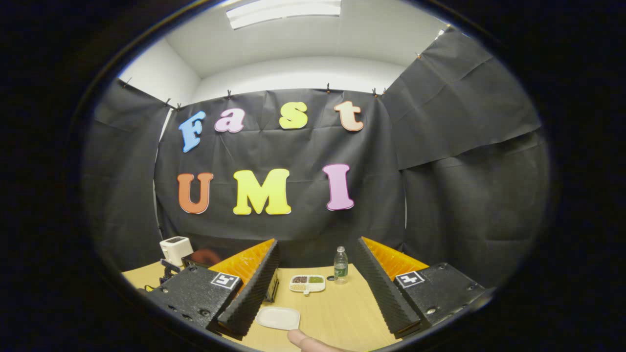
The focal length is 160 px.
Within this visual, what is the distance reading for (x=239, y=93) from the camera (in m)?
1.060

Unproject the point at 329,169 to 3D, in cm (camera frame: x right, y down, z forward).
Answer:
(9.2, -6.4, 97.0)

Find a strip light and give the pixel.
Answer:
(283, 12)

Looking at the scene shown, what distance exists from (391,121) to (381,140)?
0.713 ft

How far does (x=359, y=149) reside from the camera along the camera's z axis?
3.295 feet

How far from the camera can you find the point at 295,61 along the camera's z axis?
4.185ft

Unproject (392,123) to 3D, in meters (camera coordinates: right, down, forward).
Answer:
(0.607, -0.484, 1.041)

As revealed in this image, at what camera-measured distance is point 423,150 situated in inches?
28.89

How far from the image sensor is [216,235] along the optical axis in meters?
0.789

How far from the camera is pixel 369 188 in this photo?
0.972 meters

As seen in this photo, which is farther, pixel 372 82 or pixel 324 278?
pixel 372 82

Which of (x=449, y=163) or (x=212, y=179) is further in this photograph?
(x=212, y=179)

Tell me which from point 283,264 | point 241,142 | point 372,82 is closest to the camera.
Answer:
point 283,264

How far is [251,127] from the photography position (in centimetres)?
99.4

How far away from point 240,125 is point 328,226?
38.20 inches

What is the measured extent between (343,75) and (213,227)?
1859 mm

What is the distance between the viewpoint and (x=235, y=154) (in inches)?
36.85

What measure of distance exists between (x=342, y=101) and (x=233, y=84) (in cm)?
104.0
